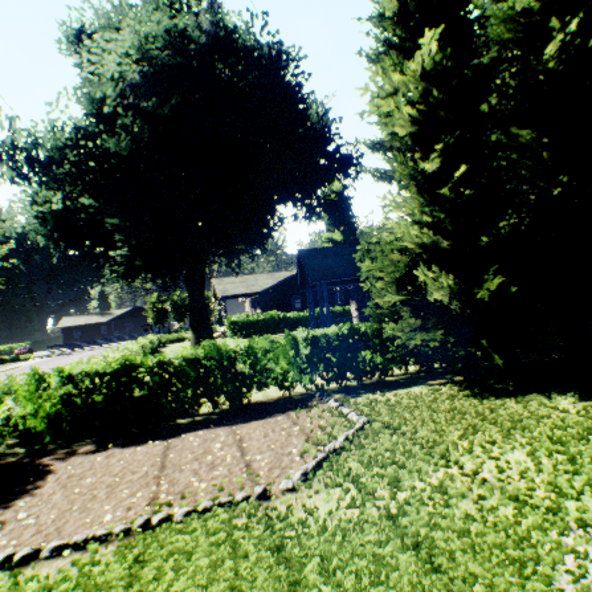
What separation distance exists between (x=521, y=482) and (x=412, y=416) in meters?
3.25

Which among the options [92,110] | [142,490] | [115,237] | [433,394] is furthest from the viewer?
[115,237]

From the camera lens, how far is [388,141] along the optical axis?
10973mm

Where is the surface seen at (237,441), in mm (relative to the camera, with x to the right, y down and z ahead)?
(-1141, 2952, 8644)

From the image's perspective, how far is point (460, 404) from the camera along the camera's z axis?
8.62 m

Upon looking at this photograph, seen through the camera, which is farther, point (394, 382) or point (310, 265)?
point (310, 265)

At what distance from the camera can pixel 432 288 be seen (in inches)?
354

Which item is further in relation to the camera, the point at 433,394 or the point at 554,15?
the point at 554,15

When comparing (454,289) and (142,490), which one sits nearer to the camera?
(142,490)

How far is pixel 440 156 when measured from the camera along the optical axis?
973cm

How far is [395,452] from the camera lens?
21.5ft

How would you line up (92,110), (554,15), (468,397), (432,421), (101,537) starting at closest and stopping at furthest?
(101,537)
(432,421)
(468,397)
(554,15)
(92,110)

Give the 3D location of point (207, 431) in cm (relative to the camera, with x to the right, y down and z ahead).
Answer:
(-198, 309, 982)

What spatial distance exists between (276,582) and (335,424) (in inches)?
186

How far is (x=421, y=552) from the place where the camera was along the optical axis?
394 cm

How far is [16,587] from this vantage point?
4.62 meters

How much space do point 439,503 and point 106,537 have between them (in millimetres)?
4072

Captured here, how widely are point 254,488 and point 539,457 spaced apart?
13.1 feet

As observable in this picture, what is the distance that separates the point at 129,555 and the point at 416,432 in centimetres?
470

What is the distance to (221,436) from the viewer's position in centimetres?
920

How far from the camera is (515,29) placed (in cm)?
1189

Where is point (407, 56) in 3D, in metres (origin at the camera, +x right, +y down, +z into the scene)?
(2.86, -6.08, 10.63)

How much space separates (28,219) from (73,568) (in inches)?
1074
